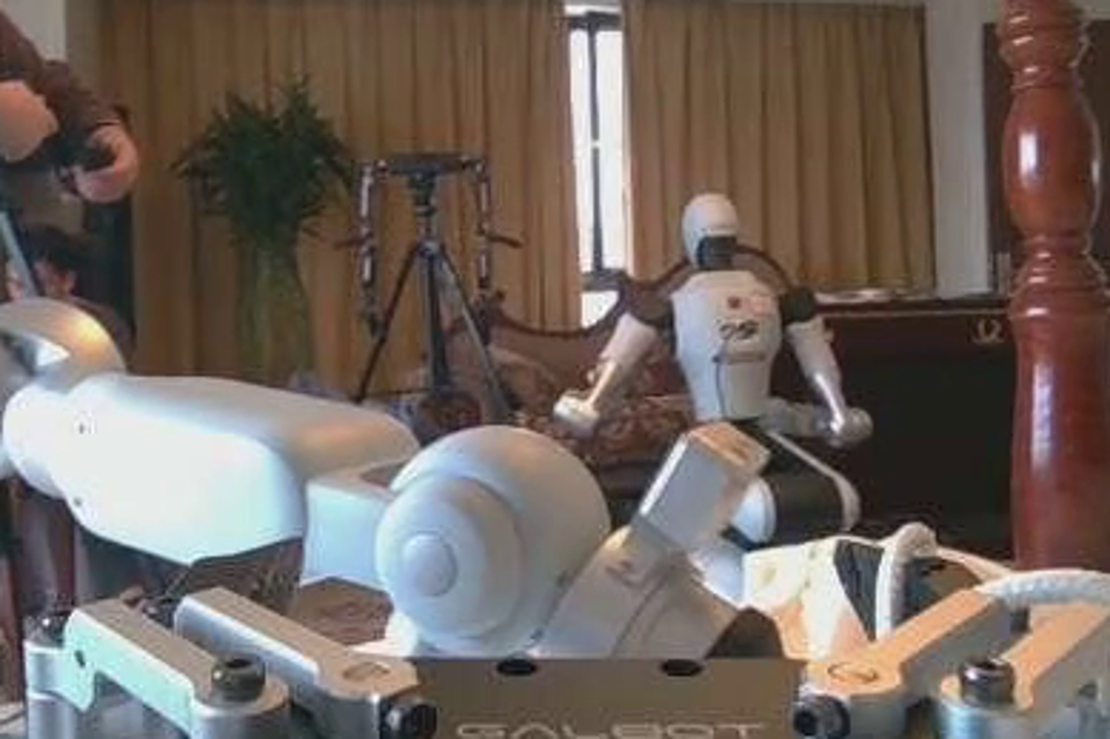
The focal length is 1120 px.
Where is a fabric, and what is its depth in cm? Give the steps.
Position in the image: (769, 104)
Edges: (632, 145), (925, 145)
Size in pixels = 925 - 632 = 293 px
True size: about 151.9 cm
Distance from the camera = focal length * true size / size in pixels = 1120 * 151.9 / 293 = 580.6 cm
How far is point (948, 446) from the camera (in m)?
3.391
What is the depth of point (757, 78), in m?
5.502
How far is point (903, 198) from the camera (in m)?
5.605
